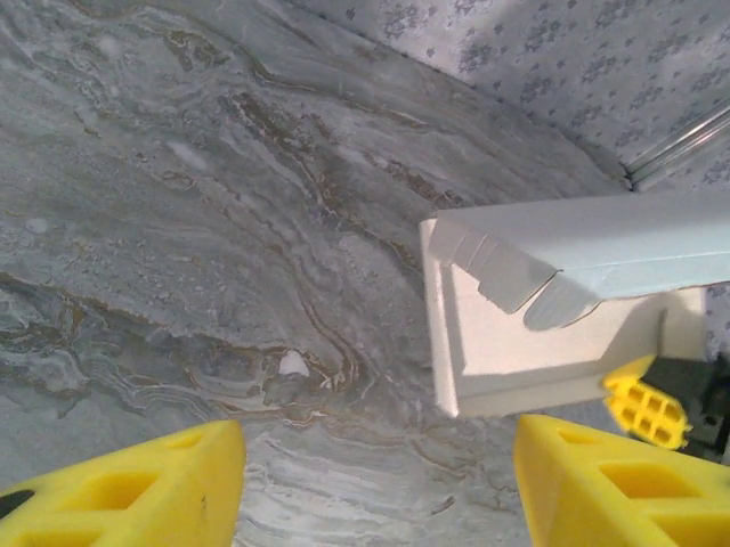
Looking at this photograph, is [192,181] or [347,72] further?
[347,72]

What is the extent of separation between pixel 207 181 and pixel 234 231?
0.046 m

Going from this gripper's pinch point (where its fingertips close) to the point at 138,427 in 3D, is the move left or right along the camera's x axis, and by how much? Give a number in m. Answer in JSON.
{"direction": "left", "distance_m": 0.131}

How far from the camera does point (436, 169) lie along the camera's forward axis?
494mm

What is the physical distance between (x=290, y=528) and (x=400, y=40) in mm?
537

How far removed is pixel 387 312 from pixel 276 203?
127 mm

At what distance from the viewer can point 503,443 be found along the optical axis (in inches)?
14.66

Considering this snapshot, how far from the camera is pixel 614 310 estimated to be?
31.3 cm

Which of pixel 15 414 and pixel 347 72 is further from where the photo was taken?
pixel 347 72

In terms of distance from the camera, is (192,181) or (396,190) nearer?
(192,181)

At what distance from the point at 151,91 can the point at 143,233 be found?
0.427ft

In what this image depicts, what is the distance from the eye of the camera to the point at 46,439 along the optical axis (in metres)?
0.226

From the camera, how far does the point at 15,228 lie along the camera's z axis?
261 millimetres

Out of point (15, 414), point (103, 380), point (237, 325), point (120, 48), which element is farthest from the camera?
point (120, 48)

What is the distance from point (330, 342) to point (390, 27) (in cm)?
40.9

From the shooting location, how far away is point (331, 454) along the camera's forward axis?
0.973 ft

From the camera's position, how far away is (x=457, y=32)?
1.809 ft

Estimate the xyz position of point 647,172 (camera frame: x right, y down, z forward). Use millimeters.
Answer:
(500, -184, 802)

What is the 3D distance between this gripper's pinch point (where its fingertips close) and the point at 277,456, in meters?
0.211

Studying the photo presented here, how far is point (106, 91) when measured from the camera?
0.331 m

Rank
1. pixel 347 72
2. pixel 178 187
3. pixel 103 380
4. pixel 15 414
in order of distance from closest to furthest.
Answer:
1. pixel 15 414
2. pixel 103 380
3. pixel 178 187
4. pixel 347 72

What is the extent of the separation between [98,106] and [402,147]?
0.281 m

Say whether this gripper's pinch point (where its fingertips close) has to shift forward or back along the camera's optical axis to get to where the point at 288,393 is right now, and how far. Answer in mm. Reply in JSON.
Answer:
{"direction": "forward", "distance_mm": 207}

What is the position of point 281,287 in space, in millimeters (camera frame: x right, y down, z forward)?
(-66, 10, 333)

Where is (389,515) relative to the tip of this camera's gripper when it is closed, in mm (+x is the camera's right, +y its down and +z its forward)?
(11, 127, 205)

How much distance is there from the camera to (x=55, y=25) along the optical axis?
334 mm

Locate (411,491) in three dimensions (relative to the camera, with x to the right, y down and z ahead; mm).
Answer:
(29, 153, 313)
